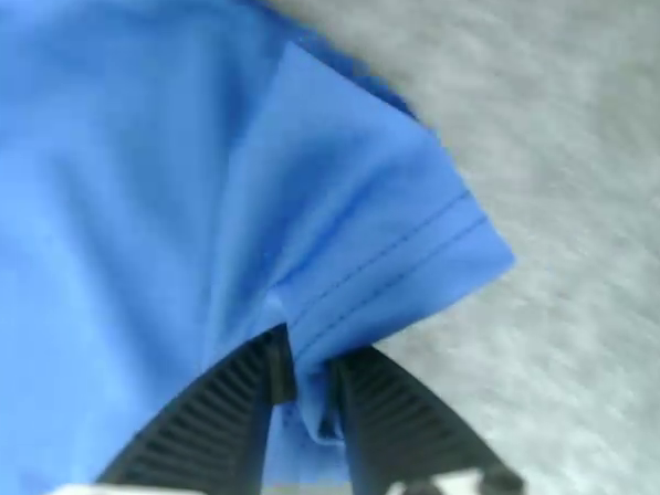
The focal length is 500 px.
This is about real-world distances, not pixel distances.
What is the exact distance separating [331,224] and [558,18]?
0.288 ft

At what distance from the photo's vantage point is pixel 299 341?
0.125m

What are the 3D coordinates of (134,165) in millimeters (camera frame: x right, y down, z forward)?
(-58, -24, 148)

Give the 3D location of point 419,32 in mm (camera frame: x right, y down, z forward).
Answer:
(26, -63, 148)

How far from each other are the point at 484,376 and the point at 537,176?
0.066m

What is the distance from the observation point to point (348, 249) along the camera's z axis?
138 millimetres

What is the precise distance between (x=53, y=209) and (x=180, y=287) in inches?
1.76

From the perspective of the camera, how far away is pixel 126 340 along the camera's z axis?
15.6cm

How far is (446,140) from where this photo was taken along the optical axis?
0.152m

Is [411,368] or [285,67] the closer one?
[285,67]

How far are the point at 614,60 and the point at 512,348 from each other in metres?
0.091

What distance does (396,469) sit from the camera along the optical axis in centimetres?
8.3

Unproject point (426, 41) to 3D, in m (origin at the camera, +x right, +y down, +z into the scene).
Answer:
(0.028, -0.061, 0.148)

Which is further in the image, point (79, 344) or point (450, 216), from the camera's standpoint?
point (79, 344)

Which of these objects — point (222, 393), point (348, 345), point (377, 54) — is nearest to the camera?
point (222, 393)

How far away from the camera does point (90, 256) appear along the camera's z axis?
15.4 centimetres

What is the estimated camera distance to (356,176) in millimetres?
138

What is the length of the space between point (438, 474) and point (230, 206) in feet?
0.315

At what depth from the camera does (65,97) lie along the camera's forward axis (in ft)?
0.479

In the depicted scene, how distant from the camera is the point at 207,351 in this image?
15.4 cm

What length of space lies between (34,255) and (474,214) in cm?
13.2

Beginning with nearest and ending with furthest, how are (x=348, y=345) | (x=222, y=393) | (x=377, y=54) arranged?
(x=222, y=393), (x=348, y=345), (x=377, y=54)

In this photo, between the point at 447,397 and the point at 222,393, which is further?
the point at 447,397
